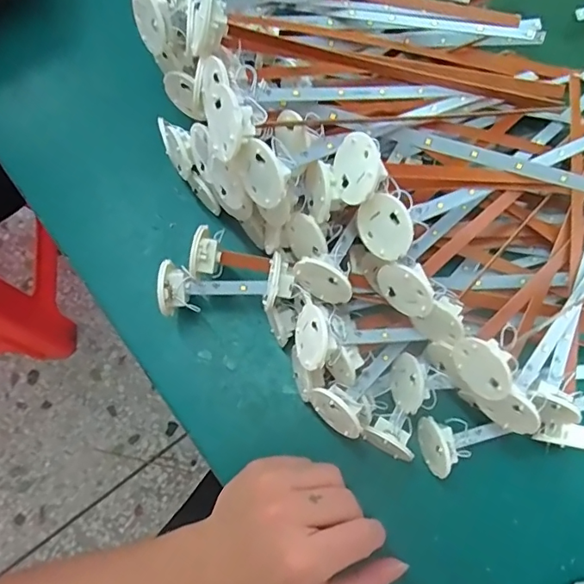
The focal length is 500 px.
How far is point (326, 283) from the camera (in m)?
0.30
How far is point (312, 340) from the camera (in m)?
0.29
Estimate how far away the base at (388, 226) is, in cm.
28.7
